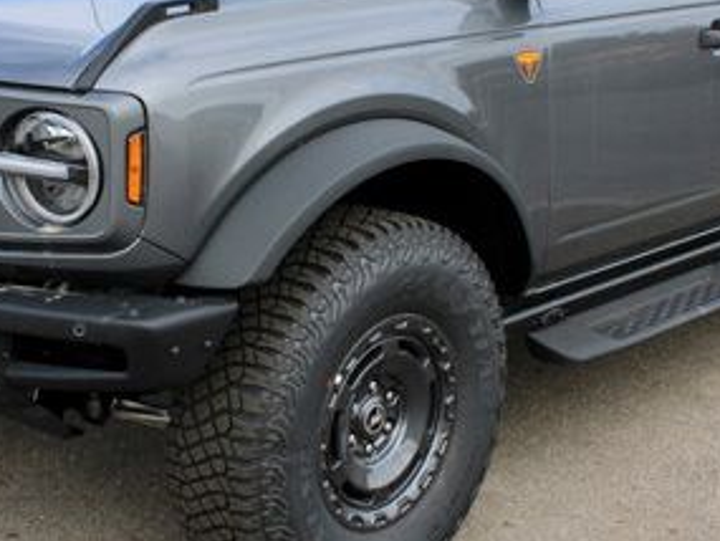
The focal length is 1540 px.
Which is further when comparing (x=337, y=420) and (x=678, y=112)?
(x=678, y=112)

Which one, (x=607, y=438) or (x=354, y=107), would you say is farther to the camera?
(x=607, y=438)

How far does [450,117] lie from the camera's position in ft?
11.6

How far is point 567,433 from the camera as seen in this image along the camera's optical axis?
463 cm

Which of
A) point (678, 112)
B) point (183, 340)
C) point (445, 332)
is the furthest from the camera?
point (678, 112)

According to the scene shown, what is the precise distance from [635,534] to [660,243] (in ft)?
3.26

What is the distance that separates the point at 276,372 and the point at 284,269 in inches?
9.6

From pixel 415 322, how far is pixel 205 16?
86 cm

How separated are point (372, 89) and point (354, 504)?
3.09 feet

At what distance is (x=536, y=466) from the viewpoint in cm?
438

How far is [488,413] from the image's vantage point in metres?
3.73

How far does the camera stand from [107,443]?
14.6 feet

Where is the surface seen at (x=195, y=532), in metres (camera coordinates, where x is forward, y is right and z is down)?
(3.31, -0.35, 0.56)

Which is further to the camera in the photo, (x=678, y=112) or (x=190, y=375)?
(x=678, y=112)

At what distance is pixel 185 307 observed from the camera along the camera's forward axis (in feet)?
9.94

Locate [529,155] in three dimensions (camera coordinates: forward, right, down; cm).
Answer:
(383, 42, -29)

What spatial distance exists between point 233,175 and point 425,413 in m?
0.87

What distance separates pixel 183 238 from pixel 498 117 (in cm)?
102

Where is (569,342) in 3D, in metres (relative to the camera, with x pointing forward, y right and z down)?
(4.10, 0.55, 0.19)

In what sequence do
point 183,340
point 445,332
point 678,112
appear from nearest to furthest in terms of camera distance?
point 183,340 → point 445,332 → point 678,112

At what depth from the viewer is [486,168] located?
11.8ft

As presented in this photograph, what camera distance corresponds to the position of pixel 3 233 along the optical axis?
10.1ft

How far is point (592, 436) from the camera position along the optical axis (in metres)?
4.61
